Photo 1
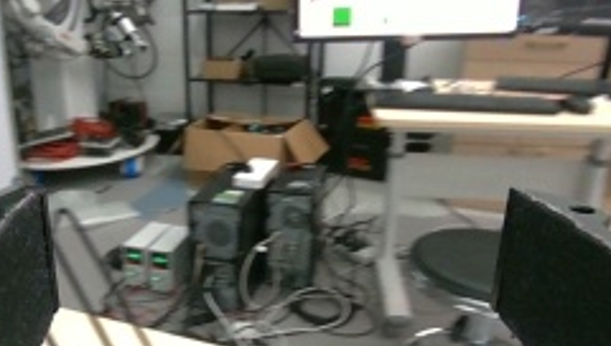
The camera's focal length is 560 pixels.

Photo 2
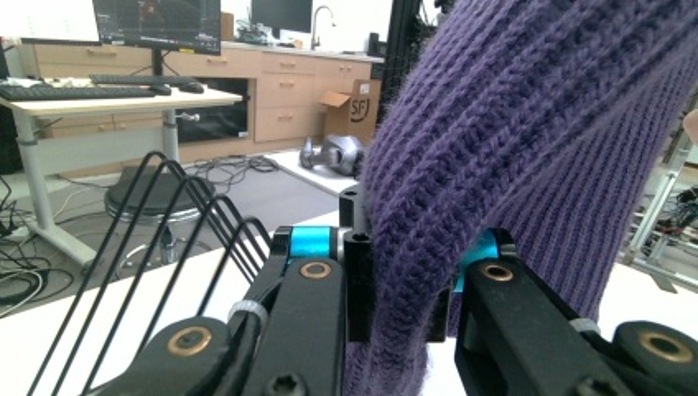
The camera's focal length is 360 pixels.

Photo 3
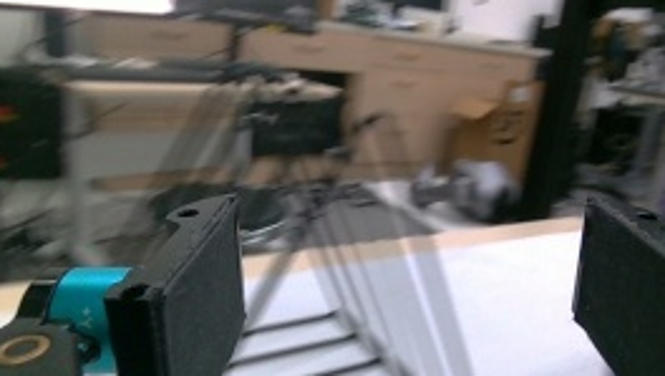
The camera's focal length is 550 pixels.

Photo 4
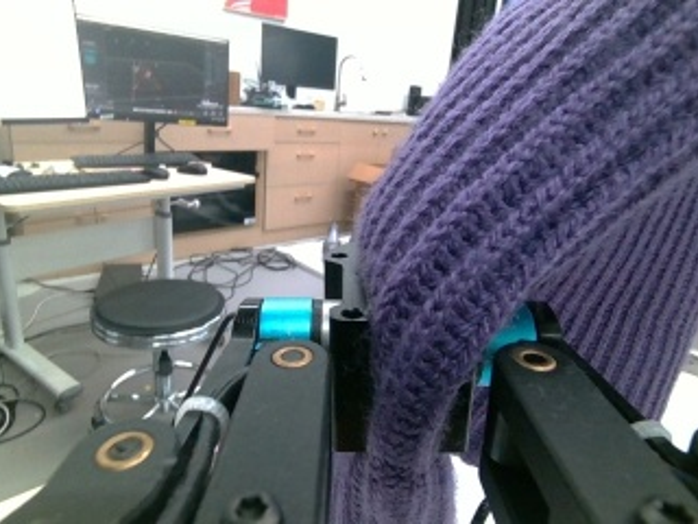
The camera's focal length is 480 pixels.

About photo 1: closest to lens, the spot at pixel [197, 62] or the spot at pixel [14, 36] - The spot at pixel [14, 36].
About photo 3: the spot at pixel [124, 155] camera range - 6.2 feet.
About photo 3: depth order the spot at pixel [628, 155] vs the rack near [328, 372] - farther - The spot at pixel [628, 155].
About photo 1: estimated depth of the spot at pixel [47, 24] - 8.2 feet.
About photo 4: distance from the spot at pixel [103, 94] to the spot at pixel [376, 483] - 6.1 feet.
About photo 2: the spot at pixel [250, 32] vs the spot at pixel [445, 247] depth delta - 9.0 feet.
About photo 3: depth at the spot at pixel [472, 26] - 12.3 feet.
